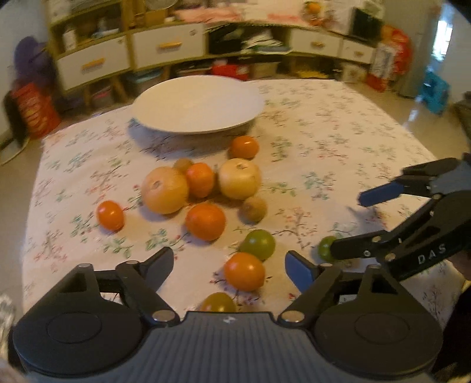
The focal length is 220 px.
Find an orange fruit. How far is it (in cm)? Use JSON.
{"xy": [205, 221], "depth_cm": 20.1}
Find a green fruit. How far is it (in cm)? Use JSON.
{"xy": [259, 244], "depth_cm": 19.5}
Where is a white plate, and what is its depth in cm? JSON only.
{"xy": [190, 104], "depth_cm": 37.4}
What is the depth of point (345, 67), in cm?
129.4
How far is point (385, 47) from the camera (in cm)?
113.5
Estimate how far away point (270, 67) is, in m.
1.23
